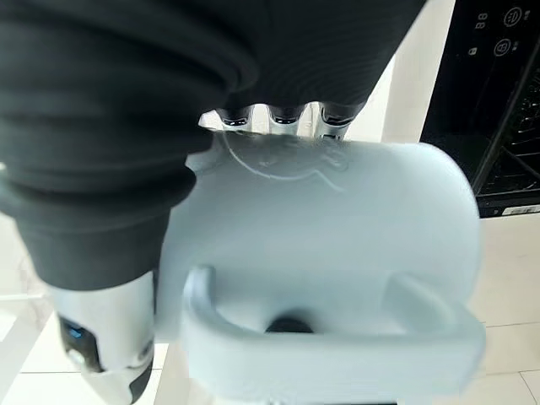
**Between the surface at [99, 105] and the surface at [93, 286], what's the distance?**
4.2 centimetres.

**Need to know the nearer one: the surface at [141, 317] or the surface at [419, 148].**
The surface at [141, 317].

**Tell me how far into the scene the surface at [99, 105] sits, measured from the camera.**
4.5 centimetres.

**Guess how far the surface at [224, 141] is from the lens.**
9.8 centimetres.

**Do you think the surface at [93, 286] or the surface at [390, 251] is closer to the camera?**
The surface at [93, 286].

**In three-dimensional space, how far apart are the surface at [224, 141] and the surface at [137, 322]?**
6.6 centimetres.

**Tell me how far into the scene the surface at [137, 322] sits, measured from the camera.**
7.5 centimetres.

